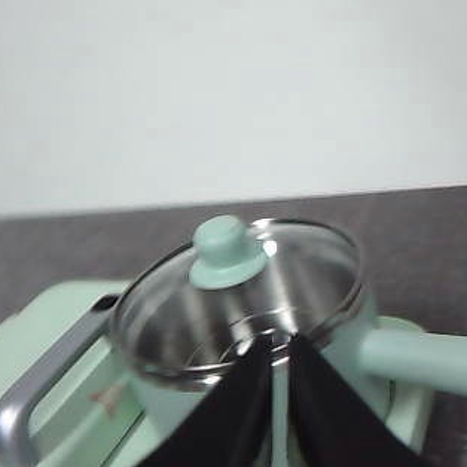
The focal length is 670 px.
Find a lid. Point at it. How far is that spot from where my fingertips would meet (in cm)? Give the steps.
Where the fingertips would meet: at (281, 358), depth ≈ 12.3 cm
Lid: at (280, 280), depth ≈ 44.6 cm
Ahead = object depth − fingertip depth = 44.6 − 12.3 = 32.3 cm
Right of the fingertips ≈ 0.2 cm
Down from the fingertips ≈ 2.6 cm
Straight-line distance = √(ahead² + right² + down²) = √(32.3² + 0.2² + 2.6²) = 32.4 cm
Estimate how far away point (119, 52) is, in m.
0.877
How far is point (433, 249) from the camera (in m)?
0.665
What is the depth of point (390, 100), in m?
0.771
